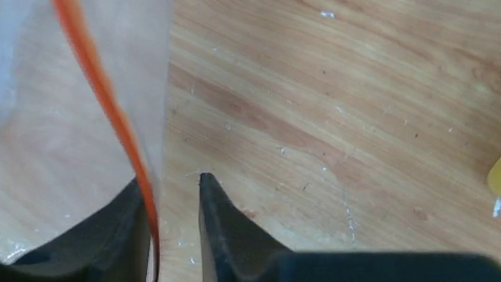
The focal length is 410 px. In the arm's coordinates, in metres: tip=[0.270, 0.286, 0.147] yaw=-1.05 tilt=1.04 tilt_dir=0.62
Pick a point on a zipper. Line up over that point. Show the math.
Zipper: pixel (76, 38)
Where the gripper would land: (215, 191)
Gap right in the picture ≈ -0.106 m
Gap up in the picture ≈ 0.114 m
Picture right, in the arm's axes = (cos(yaw), sin(yaw)) = (cos(-1.05), sin(-1.05)) = (0.498, -0.867)
Picture up, in the arm's axes = (-sin(yaw), cos(yaw)) = (0.867, 0.498)
Move = gap right × picture right + gap up × picture up = -0.106 × (0.498, -0.867) + 0.114 × (0.867, 0.498) = (0.046, 0.149) m
Goal = tip + move = (0.270, 0.286) + (0.046, 0.149) = (0.316, 0.435) m
Length of the move = √(0.046² + 0.149²) = 0.156 m
Lined up before the move (within 0.02 m)? 0.156 ≥ 0.02, so no
